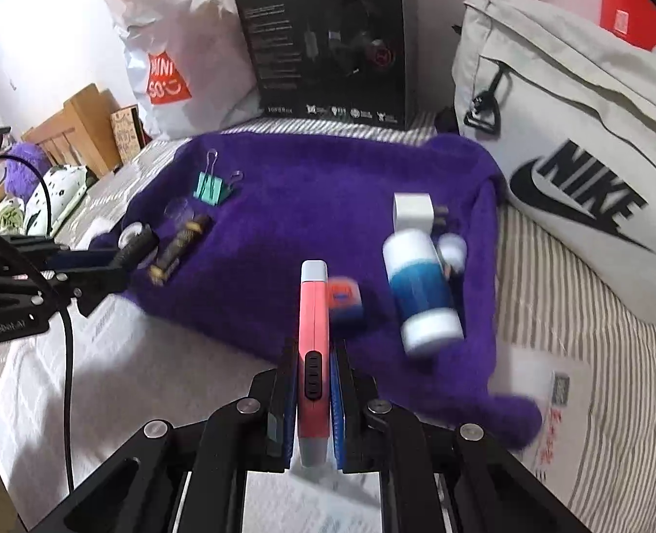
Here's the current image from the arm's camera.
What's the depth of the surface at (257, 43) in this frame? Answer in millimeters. Maybe 303 mm.
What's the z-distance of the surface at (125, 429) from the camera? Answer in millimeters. 158 mm, roughly.
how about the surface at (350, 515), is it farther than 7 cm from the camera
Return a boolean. true
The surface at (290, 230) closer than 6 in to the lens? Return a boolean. false
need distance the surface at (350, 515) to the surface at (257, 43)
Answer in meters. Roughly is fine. About 0.48 m apart.
